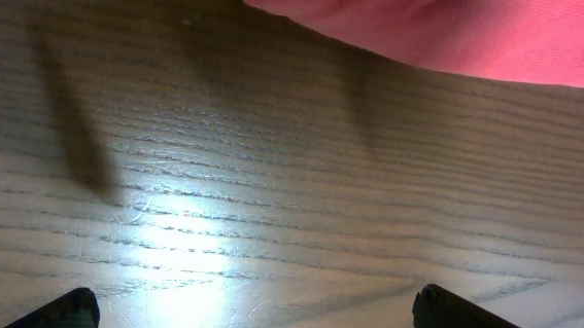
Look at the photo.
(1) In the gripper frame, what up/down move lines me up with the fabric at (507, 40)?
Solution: 2.6 in up
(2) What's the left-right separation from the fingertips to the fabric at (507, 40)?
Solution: 3.5 in to the right
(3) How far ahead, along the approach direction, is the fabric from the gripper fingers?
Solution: About 2.2 in
